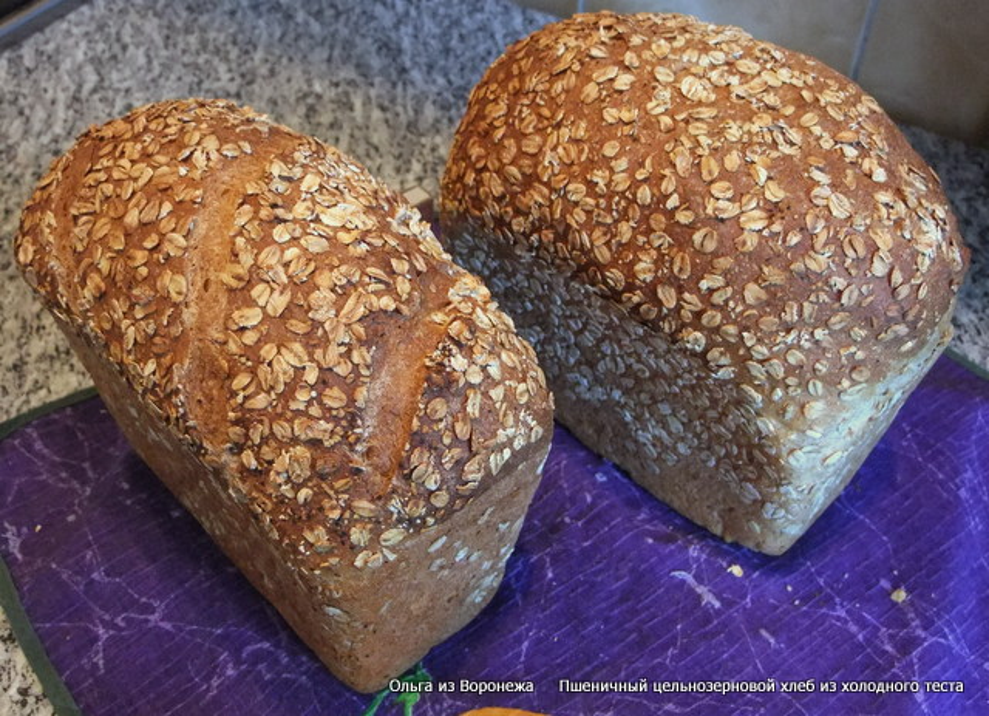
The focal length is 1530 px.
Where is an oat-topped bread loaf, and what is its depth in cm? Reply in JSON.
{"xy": [295, 370], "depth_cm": 48.4}
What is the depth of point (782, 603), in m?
0.576
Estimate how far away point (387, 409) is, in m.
0.489
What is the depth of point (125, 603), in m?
0.567
